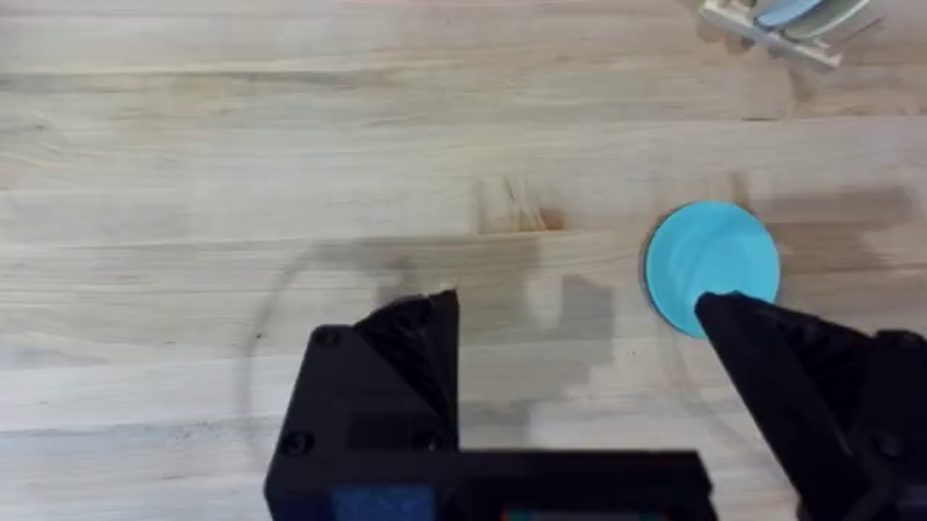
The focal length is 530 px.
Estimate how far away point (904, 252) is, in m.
0.462
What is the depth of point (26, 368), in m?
0.403
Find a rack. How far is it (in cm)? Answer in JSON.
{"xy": [784, 26], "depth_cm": 42.6}
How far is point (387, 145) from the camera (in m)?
0.432
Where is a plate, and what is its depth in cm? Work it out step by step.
Position in the image: (711, 268)
Opposite edges: (648, 295), (770, 231)
Size in pixels = sqrt((770 - 648)^2 + (295 - 231)^2) = 138 px
Real size: about 11.9 cm
Distance = focal length * real size / size in pixels = 530 * 11.9 / 138 = 45.7 cm
